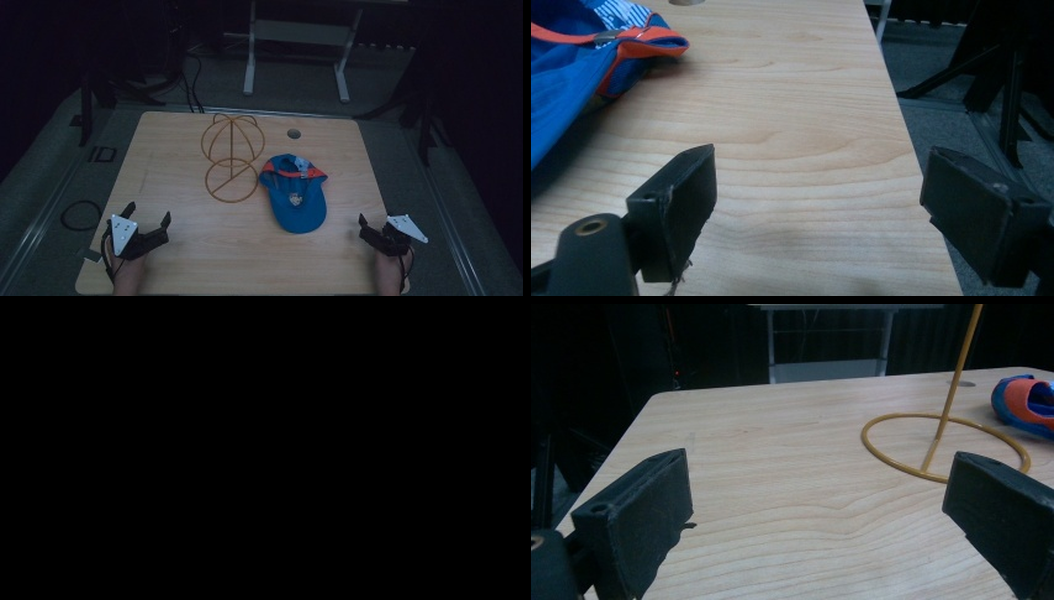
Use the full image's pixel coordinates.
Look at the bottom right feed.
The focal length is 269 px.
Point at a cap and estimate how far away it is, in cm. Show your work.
Position in the image: (1027, 403)
Endpoints: (1018, 428), (1035, 379)
Apparent span = √((1035 - 1018)² + (428 - 379)²) = 52 px
True span ≈ 5.6 cm
Distance = focal length · true span / apparent span = 269 · 5.6 / 52 = 29.0 cm
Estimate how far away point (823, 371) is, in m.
1.839
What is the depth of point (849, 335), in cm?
196.1
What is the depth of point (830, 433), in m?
0.319
